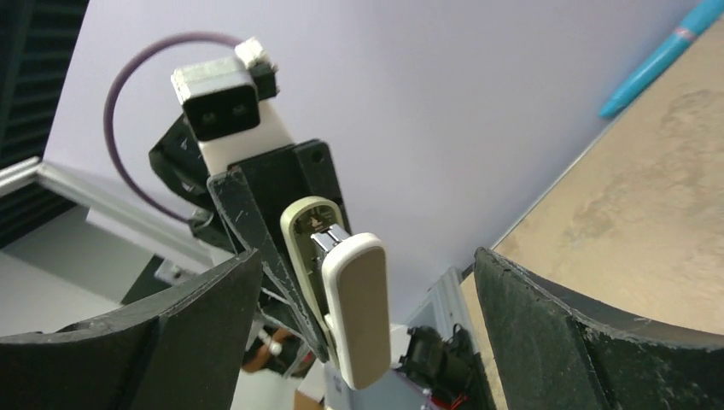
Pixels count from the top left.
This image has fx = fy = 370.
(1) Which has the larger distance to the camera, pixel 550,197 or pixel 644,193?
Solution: pixel 550,197
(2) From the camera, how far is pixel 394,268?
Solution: 92.0 centimeters
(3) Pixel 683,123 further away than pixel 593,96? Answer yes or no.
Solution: no
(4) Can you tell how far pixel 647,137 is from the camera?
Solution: 59.2 centimeters
